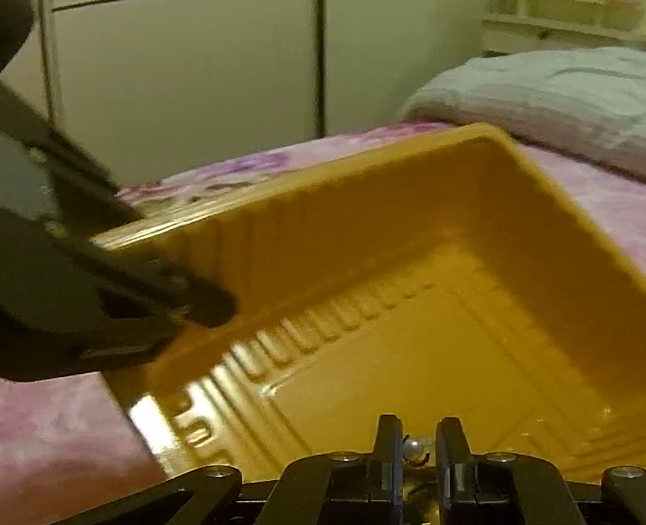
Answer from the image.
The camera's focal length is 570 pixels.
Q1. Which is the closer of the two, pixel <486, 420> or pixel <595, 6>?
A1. Pixel <486, 420>

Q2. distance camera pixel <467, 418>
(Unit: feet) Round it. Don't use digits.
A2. One foot

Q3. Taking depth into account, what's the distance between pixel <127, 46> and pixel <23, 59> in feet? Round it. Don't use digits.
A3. One foot

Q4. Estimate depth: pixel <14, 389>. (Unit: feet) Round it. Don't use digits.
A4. One foot

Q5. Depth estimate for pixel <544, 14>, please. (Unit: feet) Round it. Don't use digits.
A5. Six feet

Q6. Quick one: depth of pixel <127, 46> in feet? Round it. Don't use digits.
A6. Five feet

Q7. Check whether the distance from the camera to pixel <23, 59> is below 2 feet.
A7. Nope

